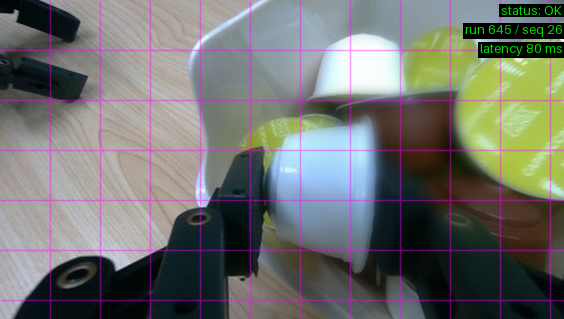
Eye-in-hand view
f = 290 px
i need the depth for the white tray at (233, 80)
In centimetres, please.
11.2 cm

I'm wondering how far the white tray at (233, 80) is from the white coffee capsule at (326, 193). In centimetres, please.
5.9 cm

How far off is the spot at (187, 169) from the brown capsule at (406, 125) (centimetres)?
14.1 cm

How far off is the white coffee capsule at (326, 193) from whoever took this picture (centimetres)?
8.3 cm

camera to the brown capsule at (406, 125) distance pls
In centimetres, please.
10.5 cm

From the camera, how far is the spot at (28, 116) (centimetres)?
21.8 cm

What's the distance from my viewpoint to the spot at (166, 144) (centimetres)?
20.5 cm

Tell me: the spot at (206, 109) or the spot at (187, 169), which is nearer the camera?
the spot at (206, 109)

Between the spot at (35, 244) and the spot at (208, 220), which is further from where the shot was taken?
the spot at (35, 244)

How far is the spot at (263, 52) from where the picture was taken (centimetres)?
11.7 cm

